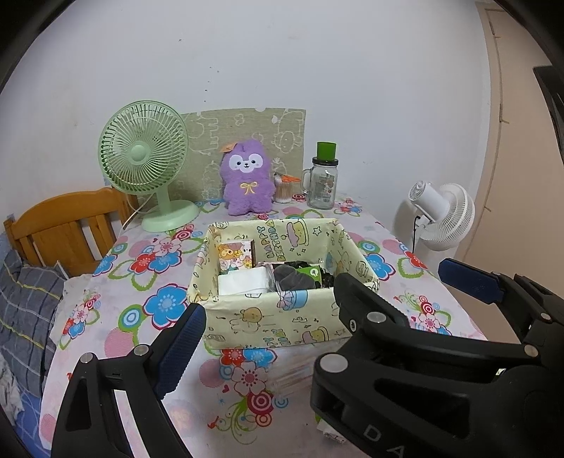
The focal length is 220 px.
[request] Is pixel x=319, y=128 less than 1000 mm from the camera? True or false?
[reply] True
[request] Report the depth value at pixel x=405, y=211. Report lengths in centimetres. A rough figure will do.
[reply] 86
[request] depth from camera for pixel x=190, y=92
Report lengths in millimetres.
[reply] 465
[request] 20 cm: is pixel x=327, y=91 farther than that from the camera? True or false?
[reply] True
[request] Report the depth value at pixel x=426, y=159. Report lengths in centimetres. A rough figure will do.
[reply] 73
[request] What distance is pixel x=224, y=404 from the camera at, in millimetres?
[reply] 181
